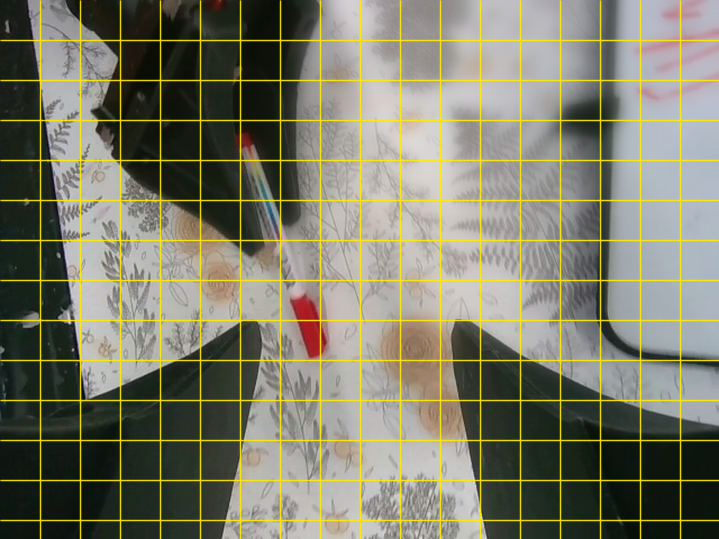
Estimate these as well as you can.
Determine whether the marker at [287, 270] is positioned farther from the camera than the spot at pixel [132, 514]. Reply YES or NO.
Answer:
YES
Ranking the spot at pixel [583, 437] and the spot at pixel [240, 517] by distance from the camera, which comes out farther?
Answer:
spot at pixel [240, 517]
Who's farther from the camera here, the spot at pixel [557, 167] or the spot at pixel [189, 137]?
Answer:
spot at pixel [557, 167]
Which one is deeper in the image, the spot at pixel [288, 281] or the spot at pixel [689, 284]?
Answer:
spot at pixel [288, 281]
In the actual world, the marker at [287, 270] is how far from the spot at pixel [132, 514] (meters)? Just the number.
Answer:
0.206
